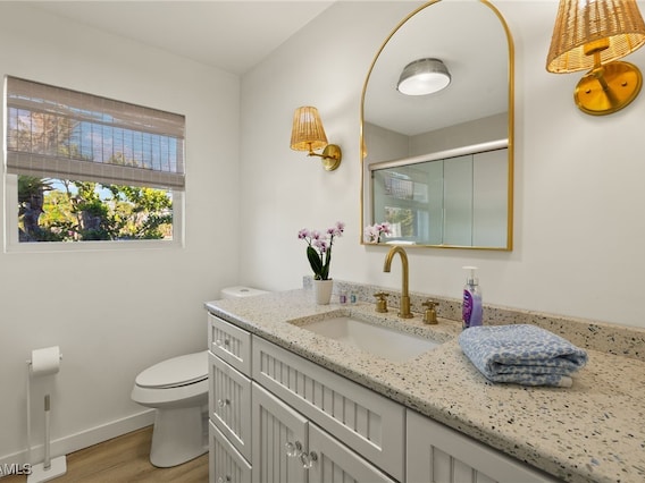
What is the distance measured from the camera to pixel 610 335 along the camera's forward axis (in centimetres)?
89

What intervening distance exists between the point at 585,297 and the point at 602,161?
1.26ft

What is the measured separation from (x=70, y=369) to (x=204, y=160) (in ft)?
4.89

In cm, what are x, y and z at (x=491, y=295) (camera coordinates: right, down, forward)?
(58, 19, 116)

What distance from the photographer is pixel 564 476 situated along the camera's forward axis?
47 cm

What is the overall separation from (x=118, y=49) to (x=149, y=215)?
101 cm

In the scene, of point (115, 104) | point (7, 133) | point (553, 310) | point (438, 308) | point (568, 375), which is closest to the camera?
point (568, 375)

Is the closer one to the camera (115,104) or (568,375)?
(568,375)

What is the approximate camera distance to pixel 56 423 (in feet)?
5.86

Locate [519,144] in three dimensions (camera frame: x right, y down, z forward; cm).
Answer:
(63, -31, 108)

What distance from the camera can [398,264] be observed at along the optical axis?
144 cm

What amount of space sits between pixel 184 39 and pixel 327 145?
3.86ft

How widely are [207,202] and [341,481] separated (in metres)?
1.94

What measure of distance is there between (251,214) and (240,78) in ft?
3.43

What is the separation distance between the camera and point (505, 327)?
2.89 ft

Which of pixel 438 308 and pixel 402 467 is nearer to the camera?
pixel 402 467

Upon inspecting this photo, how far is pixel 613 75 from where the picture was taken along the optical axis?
0.90 metres

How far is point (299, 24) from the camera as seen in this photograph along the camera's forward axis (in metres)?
1.88

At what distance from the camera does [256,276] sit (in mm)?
2302

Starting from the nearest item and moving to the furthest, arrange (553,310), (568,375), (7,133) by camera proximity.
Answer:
(568,375)
(553,310)
(7,133)

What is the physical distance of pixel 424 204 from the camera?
52.2 inches

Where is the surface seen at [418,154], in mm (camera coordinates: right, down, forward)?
(384, -348, 1336)

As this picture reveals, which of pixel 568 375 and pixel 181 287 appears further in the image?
pixel 181 287
